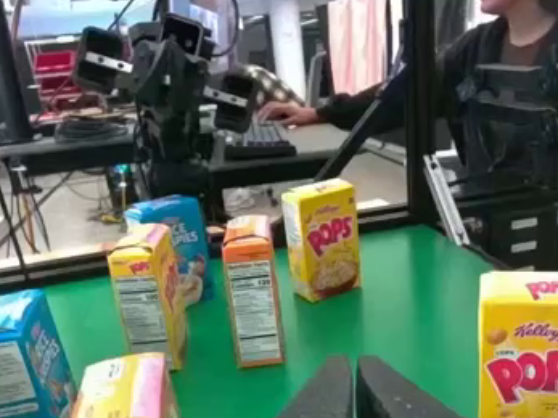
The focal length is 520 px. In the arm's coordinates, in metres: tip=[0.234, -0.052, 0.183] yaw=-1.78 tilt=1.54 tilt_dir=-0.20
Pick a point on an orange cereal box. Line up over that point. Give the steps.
Orange cereal box: pixel (142, 258)
Spot straight below the gripper: below the image
Gap right in the image ~ -0.156 m
Gap up in the image ~ 0.315 m
Image right, in the arm's axes = (cos(yaw), sin(yaw)) = (cos(-1.78), sin(-1.78)) = (-0.208, -0.978)
Image up, in the arm's axes = (-sin(yaw), cos(yaw)) = (0.978, -0.208)
Move = gap right * image right + gap up * image up = -0.156 * (-0.208, -0.978) + 0.315 * (0.978, -0.208) = (0.341, 0.087) m
New position = tip + move = (0.234, -0.052) + (0.341, 0.087) = (0.575, 0.035) m
Length of the move = sqrt(0.341**2 + 0.087**2) = 0.352 m
Lined up before moving (within 0.02 m)? 0.352 >= 0.02, so no
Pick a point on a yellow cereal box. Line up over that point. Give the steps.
Yellow cereal box: pixel (549, 312)
Spot straight below the gripper: below the image
Gap right in the image ~ 0.121 m
Gap up in the image ~ 0.176 m
Image right, in the arm's axes = (cos(yaw), sin(yaw)) = (cos(-1.78), sin(-1.78)) = (-0.208, -0.978)
Image up, in the arm's axes = (-sin(yaw), cos(yaw)) = (0.978, -0.208)
Move = gap right * image right + gap up * image up = 0.121 * (-0.208, -0.978) + 0.176 * (0.978, -0.208) = (0.147, -0.155) m
New position = tip + move = (0.234, -0.052) + (0.147, -0.155) = (0.381, -0.207) m
Length of the move = sqrt(0.147**2 + (-0.155)**2) = 0.214 m
Lined up before moving (within 0.02 m)? 0.214 >= 0.02, so no
